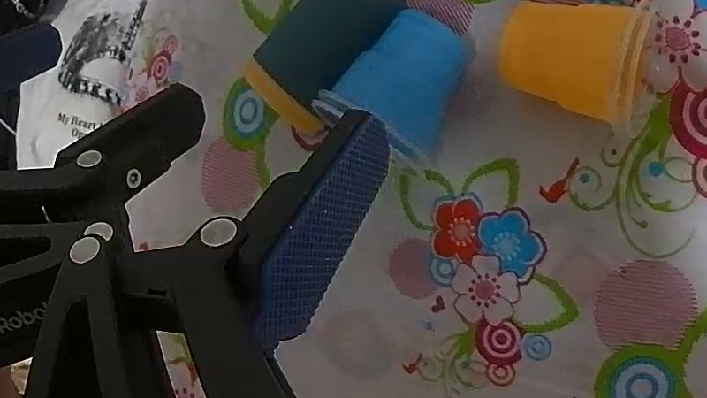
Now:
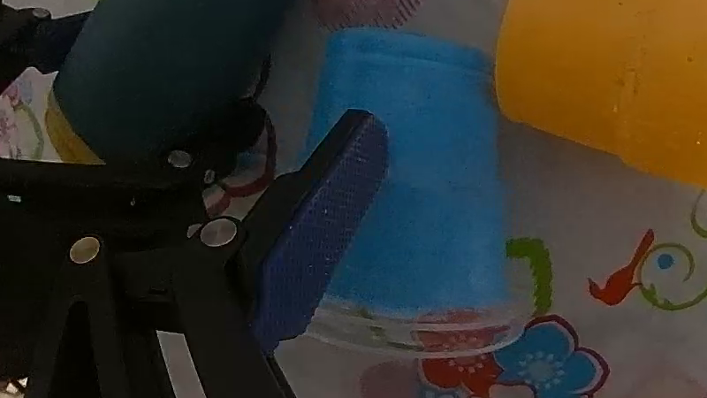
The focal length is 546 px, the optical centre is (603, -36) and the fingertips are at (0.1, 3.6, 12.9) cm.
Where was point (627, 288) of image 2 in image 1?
[561, 193]
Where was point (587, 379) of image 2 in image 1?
[533, 254]
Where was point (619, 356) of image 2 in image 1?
[554, 238]
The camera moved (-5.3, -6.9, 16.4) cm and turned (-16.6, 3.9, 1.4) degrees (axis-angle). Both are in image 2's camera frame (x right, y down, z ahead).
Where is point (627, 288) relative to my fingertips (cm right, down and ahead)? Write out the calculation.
In image 1: (561, 193)
Lens distortion: too large to triangulate
Depth ≈ 16.7 cm
Right of the camera ≈ 0.8 cm
Down from the camera ≈ 11.4 cm
From the fingertips = (right, down, depth) - fingertips = (0.8, 11.4, 16.7) - (0.1, 3.6, 12.9) = (0.7, 7.8, 3.8) cm
Between the fingers? no
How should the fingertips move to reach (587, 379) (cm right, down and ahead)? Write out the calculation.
In image 1: (533, 254)
Lens distortion: too large to triangulate
Depth ≈ 15.7 cm
Right of the camera ≈ -0.6 cm
Down from the camera ≈ 15.2 cm
From the fingertips = (right, down, depth) - fingertips = (-0.6, 15.2, 15.7) - (0.1, 3.6, 12.9) = (-0.7, 11.6, 2.8) cm
Between the fingers? no
